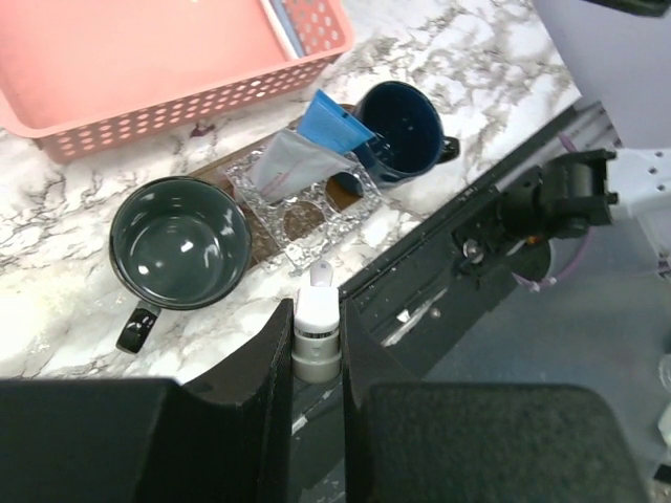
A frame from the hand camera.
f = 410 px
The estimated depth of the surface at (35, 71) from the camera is 35 cm.
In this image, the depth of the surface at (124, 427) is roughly 3 cm.
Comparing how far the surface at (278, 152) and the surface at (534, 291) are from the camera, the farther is the surface at (534, 291).
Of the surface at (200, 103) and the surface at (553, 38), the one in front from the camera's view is the surface at (200, 103).
